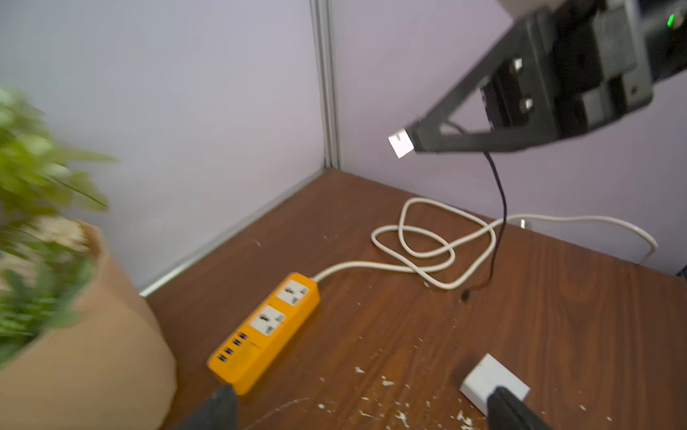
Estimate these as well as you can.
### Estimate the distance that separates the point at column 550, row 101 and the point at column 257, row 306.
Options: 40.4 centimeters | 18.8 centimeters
40.4 centimeters

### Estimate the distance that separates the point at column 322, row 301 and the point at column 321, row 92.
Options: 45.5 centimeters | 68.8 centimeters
45.5 centimeters

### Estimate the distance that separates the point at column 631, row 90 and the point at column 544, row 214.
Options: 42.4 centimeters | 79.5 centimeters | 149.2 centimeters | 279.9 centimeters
42.4 centimeters

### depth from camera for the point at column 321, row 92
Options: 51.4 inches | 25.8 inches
25.8 inches

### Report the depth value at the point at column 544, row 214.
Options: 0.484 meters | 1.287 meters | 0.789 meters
0.484 meters

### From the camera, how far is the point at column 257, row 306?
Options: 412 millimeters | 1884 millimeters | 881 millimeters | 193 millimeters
412 millimeters

